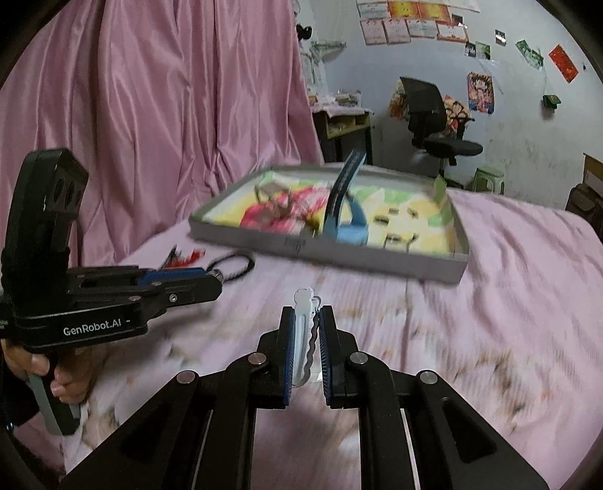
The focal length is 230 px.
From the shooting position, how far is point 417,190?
0.382m

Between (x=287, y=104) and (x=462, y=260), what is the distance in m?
1.003

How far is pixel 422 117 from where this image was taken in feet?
3.977

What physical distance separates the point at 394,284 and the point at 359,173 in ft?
0.915

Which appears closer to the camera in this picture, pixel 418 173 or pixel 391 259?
pixel 391 259

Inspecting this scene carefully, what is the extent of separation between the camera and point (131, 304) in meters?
0.087

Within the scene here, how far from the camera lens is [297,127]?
92.7 centimetres

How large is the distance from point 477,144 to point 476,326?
181.1cm

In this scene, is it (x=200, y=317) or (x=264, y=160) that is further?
(x=264, y=160)

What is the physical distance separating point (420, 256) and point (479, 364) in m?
0.112

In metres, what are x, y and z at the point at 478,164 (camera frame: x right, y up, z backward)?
(1.506, 0.771, -1.456)

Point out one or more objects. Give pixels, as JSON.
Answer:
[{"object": "clear white hair clip", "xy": [303, 339]}]

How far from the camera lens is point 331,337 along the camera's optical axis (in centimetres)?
9.0

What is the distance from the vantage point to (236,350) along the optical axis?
155 millimetres

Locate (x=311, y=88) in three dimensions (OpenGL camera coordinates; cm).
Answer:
(6.1, 128.6, -147.2)

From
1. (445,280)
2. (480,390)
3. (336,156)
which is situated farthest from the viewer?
(336,156)

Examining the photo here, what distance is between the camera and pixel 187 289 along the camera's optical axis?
13.7 centimetres

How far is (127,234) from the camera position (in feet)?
1.402
